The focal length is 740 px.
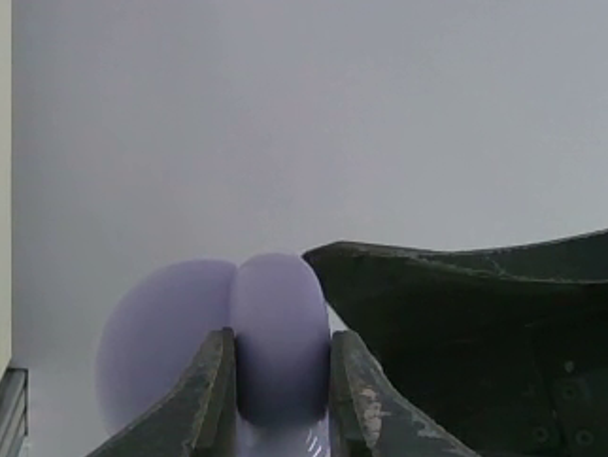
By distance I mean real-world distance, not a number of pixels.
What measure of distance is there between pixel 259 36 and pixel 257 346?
614 millimetres

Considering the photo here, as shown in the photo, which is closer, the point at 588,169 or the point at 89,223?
the point at 89,223

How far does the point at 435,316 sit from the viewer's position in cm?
22.2

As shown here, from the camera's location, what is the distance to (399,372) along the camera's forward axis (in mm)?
240

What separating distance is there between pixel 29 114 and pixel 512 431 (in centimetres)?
59.8

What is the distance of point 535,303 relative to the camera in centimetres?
22.4

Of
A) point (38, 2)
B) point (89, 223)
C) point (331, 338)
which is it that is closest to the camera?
point (331, 338)

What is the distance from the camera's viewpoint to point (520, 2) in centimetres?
75.6

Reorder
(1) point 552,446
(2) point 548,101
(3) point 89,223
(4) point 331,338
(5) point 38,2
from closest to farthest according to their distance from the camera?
1. (4) point 331,338
2. (1) point 552,446
3. (5) point 38,2
4. (3) point 89,223
5. (2) point 548,101

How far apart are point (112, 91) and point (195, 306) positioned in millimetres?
590

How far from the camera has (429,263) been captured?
202 mm

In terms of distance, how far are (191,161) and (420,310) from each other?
548mm

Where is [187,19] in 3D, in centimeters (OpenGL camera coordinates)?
(-11.0, 19.8, -70.3)

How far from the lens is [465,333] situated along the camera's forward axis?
0.234 meters

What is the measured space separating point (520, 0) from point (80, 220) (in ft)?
1.631

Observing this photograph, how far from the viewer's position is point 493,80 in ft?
2.532

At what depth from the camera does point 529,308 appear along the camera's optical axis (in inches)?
8.93

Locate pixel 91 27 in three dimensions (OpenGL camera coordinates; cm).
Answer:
(-19.9, 18.8, -68.9)

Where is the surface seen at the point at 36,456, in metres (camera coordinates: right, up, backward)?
(-0.290, -0.247, -0.789)

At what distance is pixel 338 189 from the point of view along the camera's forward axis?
2.531 ft

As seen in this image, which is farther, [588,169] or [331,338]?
[588,169]

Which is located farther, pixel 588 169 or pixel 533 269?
pixel 588 169
